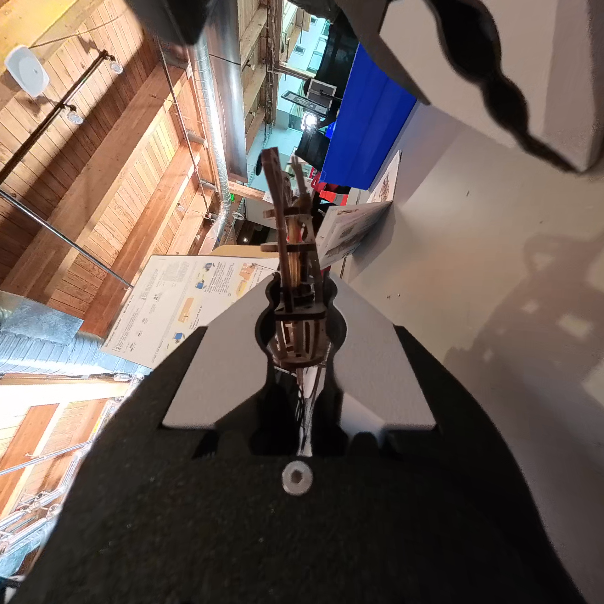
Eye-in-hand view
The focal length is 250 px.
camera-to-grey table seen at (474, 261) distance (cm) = 15
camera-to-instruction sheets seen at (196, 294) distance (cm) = 59
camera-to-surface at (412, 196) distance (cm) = 27
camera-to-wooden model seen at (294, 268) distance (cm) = 13
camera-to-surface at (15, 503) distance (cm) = 333
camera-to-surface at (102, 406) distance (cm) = 440
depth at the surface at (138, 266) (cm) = 404
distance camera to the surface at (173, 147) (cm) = 461
